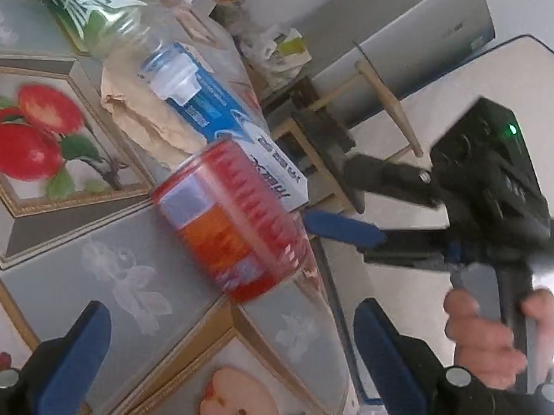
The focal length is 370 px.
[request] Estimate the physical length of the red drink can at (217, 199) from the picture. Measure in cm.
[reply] 8.7 centimetres
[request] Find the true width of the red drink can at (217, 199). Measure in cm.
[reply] 6.0 centimetres
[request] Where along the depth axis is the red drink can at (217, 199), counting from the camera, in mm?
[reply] 199 millimetres
